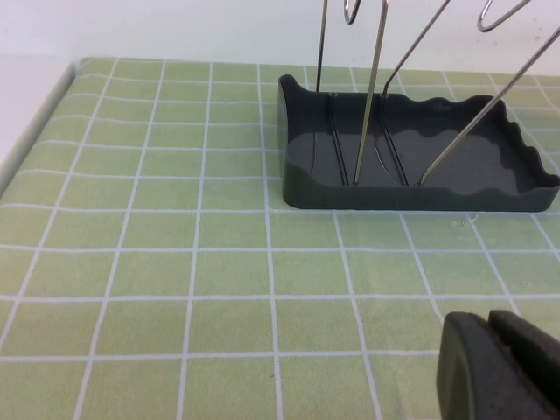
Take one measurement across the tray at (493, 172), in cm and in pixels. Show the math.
True span ≈ 22.0 cm
Opposite edges: (280, 141), (525, 145)
Span in pixels = √((525 − 280)² + (145 − 141)²) = 245 px
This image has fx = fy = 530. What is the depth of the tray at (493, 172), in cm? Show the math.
Distance = focal length × true span ÷ span in pixels = 530 × 22.0 ÷ 245 = 47.6 cm
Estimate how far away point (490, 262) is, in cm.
36.5
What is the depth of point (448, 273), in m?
0.355
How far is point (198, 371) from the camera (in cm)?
28.9
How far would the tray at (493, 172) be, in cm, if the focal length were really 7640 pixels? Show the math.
Distance = focal length × true span ÷ span in pixels = 7640 × 22.0 ÷ 245 = 686.0 cm
